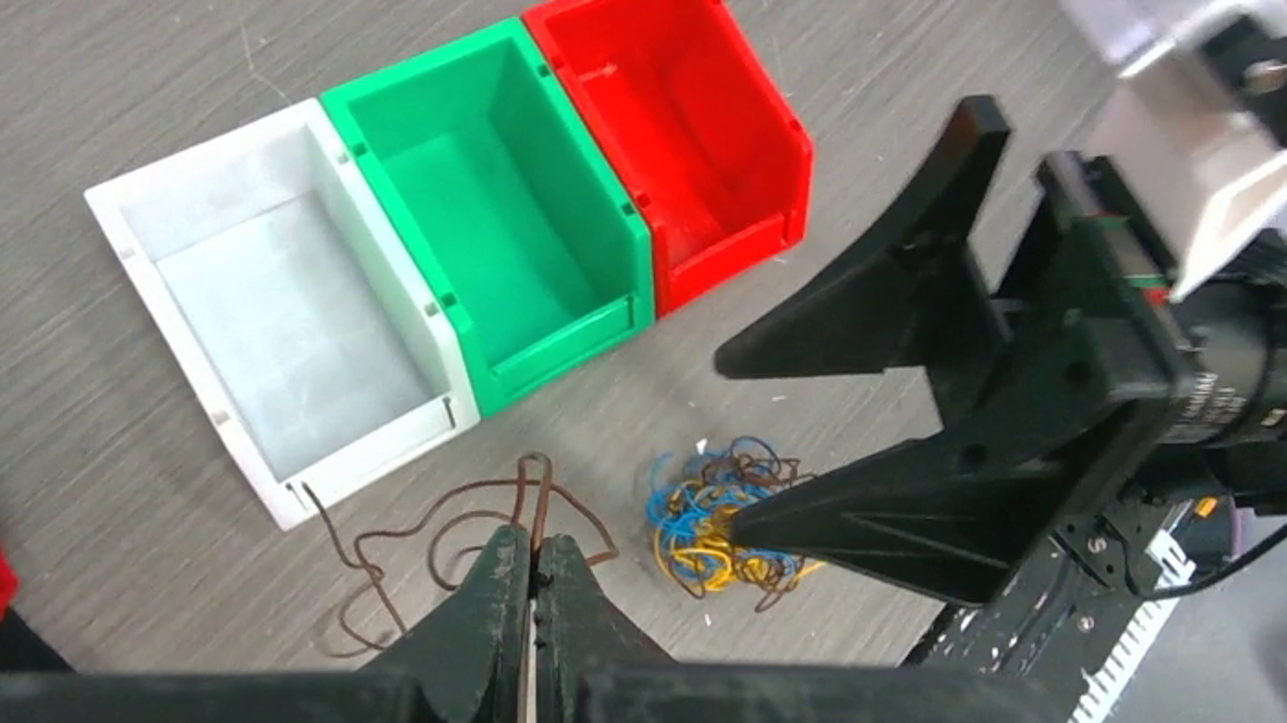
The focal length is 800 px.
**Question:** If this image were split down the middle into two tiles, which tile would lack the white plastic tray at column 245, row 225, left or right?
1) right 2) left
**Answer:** 1

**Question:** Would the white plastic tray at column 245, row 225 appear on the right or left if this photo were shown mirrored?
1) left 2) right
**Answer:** 2

